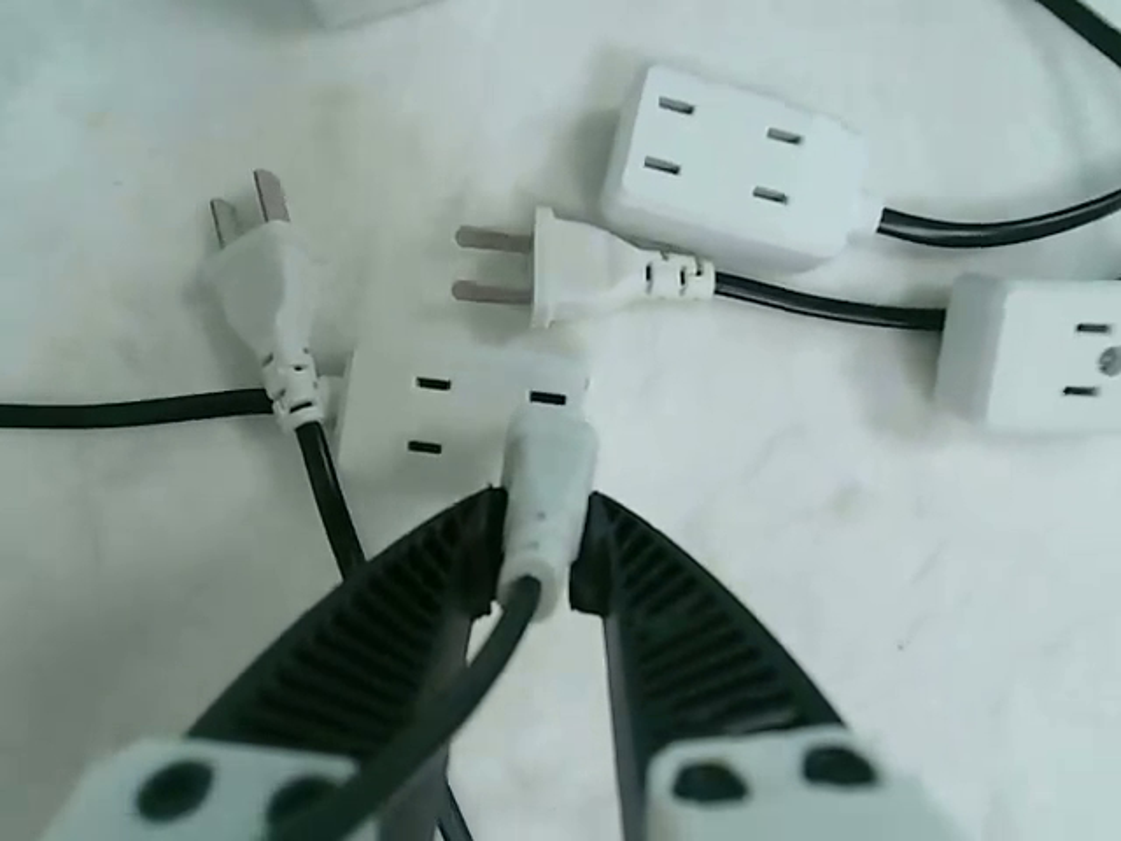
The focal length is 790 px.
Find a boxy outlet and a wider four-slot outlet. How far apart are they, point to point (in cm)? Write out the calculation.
Boxy outlet: pixel (1032, 351), depth: about 15.9 cm
Wider four-slot outlet: pixel (736, 156), depth: about 16.1 cm
Gap in the image plane: about 7.0 cm
Depth gap = 16.1 - 15.9 = 0.2 cm
Straight-line distance = sqrt(gap in the image plane^2 + depth gap^2) = sqrt(7.0^2 + 0.2^2) = 7.0 cm
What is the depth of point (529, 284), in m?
0.177
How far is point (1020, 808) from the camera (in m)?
0.171
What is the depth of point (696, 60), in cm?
18.1
